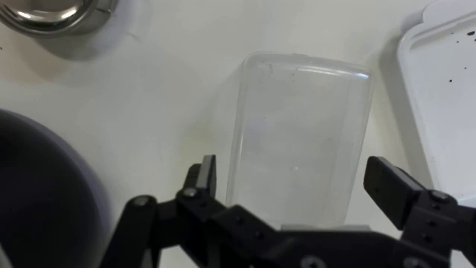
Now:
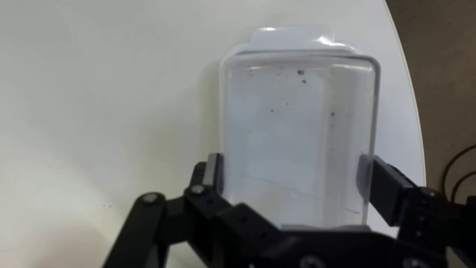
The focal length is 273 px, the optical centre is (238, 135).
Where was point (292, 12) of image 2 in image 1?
out of view
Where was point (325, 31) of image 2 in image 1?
out of view
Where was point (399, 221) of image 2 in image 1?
on the gripper
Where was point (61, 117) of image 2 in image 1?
[225, 165]
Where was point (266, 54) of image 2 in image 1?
[428, 35]
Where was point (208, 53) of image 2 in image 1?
[362, 54]
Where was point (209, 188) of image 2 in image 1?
on the gripper
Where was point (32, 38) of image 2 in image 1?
[180, 101]
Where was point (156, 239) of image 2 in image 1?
on the gripper
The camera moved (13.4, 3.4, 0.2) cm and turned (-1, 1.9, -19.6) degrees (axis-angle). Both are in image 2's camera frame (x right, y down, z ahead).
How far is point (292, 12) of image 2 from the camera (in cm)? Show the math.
Same point in image 1: out of view, so can't triangulate
Depth by eye ~ 20.6 cm
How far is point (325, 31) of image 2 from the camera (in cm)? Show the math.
Same point in image 1: out of view, so can't triangulate
Depth by eye ~ 20.2 cm
